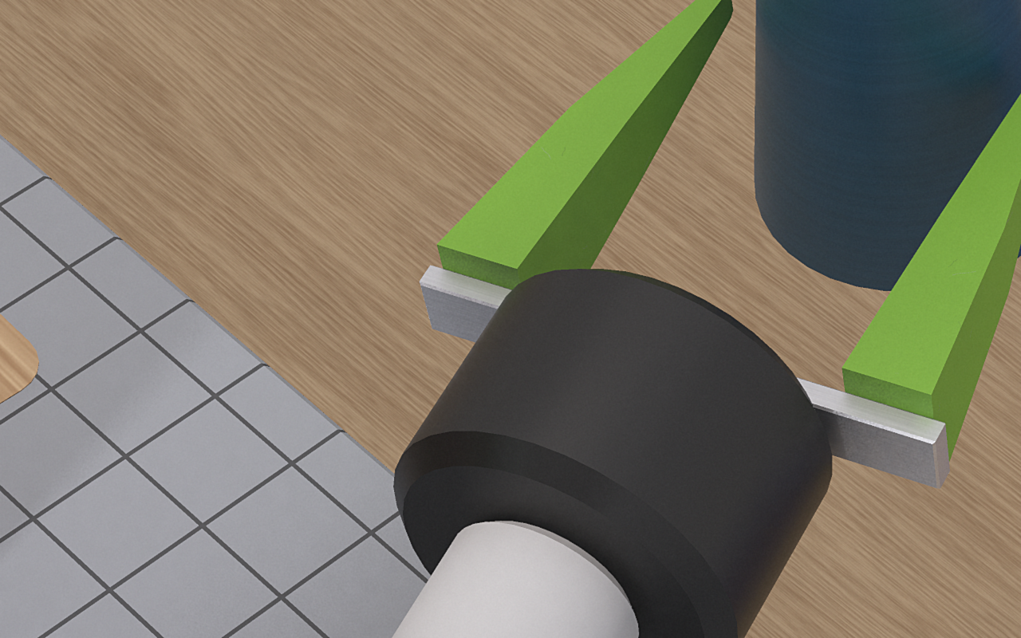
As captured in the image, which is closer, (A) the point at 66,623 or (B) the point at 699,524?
(B) the point at 699,524

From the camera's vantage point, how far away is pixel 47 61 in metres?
1.860

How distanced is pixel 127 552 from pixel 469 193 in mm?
1012

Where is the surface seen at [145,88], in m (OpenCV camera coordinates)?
(-0.193, -0.122, 1.850)

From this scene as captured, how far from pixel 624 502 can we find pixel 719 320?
46 millimetres

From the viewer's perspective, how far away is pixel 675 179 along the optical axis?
5.979 feet

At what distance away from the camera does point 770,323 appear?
1.759 m

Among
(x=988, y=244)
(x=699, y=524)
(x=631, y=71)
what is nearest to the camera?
(x=699, y=524)

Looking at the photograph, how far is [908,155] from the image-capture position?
78.9 centimetres

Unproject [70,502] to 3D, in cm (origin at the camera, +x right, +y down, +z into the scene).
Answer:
(-10.3, 4.3, 81.5)

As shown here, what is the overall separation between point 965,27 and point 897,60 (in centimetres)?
1.6

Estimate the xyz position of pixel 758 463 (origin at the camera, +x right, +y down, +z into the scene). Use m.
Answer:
(0.050, 0.029, 0.700)

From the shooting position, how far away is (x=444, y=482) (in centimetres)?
70.4

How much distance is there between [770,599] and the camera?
1.645 m

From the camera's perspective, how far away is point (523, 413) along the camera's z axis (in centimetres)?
69.2

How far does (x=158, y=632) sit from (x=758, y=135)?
0.598 ft

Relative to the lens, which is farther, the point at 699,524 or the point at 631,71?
the point at 631,71

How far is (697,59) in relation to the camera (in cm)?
80.5

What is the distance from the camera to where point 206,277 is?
176.4 centimetres

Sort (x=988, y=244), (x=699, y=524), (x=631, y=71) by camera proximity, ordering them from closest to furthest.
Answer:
(x=699, y=524), (x=988, y=244), (x=631, y=71)

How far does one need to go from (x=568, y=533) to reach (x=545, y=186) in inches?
3.99

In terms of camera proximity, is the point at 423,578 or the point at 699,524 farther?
the point at 423,578

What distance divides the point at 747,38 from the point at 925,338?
118.4 centimetres
